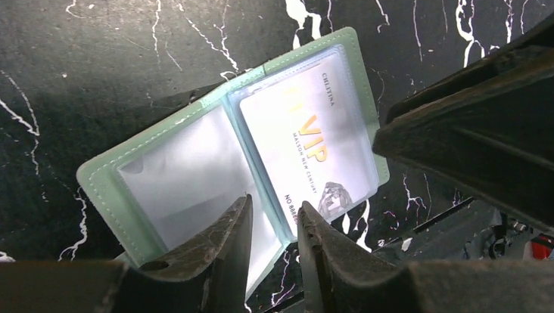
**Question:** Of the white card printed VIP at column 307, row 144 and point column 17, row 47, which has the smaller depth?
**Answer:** Point column 17, row 47.

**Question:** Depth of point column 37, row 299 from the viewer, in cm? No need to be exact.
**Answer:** 3 cm.

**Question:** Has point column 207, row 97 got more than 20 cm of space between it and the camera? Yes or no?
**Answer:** No.

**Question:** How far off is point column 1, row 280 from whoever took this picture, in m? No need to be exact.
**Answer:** 0.03 m.

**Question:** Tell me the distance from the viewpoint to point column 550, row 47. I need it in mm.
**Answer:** 132 mm.

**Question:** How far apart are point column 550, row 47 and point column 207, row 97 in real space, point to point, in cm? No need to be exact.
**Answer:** 15 cm.

